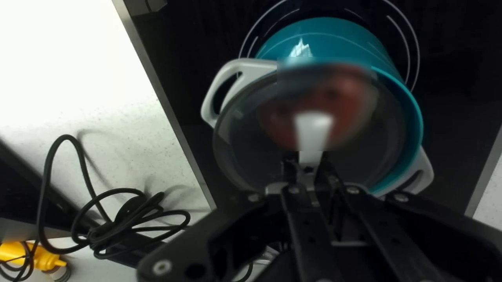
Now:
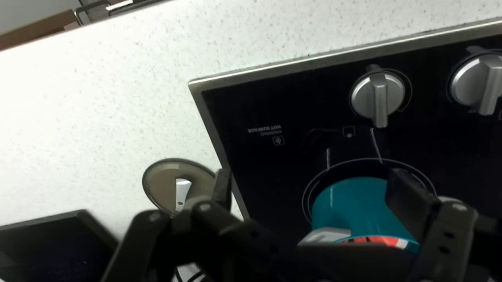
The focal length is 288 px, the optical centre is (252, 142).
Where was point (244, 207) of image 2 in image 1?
[162, 92]
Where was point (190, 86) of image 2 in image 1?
out of view
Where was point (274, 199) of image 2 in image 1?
[200, 76]
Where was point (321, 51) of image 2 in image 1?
out of view
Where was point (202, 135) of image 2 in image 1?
out of view
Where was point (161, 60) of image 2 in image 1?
out of view
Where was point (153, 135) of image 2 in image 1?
out of view
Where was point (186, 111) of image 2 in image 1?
out of view
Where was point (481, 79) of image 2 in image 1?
out of view
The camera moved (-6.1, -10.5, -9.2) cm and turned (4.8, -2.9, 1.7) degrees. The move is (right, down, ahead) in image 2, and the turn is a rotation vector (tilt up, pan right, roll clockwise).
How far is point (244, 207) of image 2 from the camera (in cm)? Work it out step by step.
In image 1: (162, 92)
Lens distortion: small
Without the rotation = (162, 92) rotated by (-4.8, 2.9, -1.7) degrees = (178, 119)
Parallax in y = 119 - 207 = -88 px
Pixels from centre = 119 - 142 = -23 px
Depth = (focal length * move down - pixels from centre * move ahead) / parallax = (288 * (-10.5) - (-23) * (-9.2)) / (-88) = (-3024 - 211.6) / (-88) = -3235.6 / (-88) = 36.8 cm
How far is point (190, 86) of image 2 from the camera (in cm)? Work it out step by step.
In image 1: out of view, so can't triangulate
Estimated depth ~ 27.3 cm
